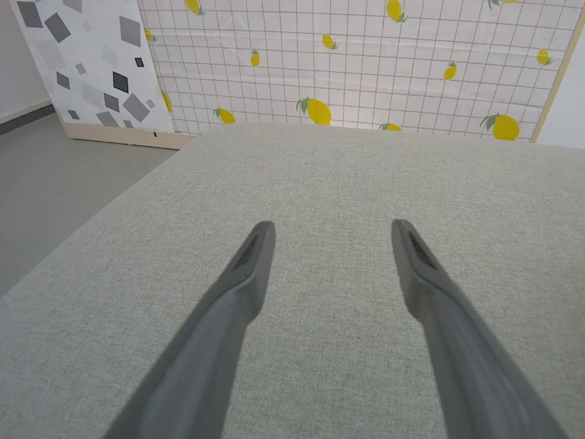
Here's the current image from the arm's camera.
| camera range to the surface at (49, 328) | 240 millimeters |
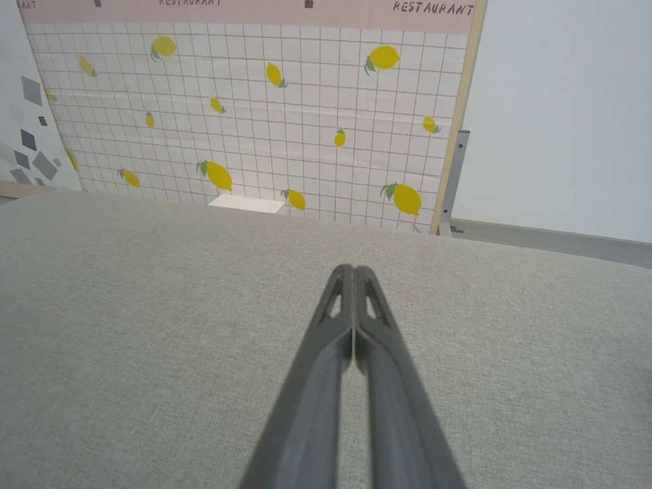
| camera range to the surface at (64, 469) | 207 millimeters |
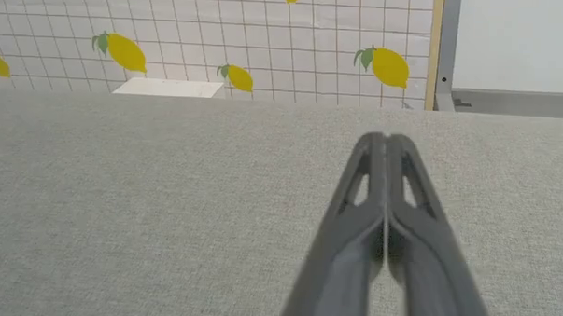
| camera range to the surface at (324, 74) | 1006 millimeters |
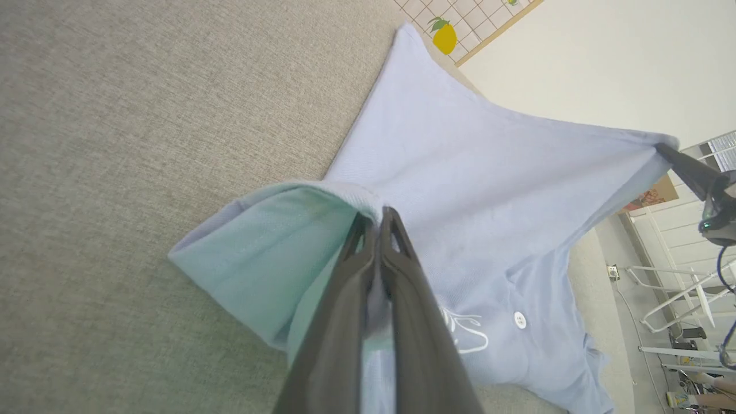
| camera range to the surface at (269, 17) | 202 millimeters |
